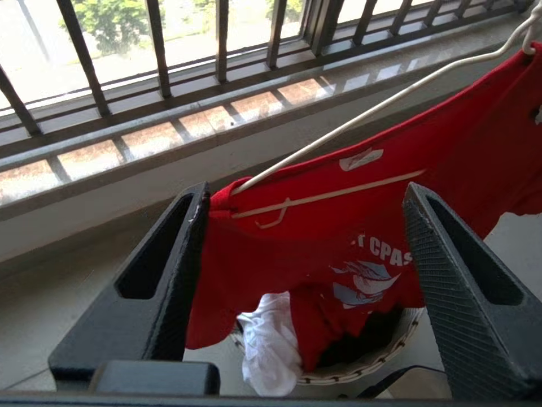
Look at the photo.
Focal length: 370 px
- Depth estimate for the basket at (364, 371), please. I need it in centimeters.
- The distance between the lens and the basket at (364, 371) is 57.9 centimeters.
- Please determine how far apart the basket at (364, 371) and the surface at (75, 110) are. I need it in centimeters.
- The segment joining the basket at (364, 371) and the surface at (75, 110) has a length of 75.3 centimeters.
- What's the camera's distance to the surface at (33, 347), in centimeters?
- Relative to the camera, the surface at (33, 347) sits at a depth of 81.8 centimeters.
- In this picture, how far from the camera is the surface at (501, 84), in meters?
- Looking through the camera, the surface at (501, 84) is about 0.255 meters away.
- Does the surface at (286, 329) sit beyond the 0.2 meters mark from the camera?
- yes
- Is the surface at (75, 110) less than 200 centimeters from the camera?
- yes
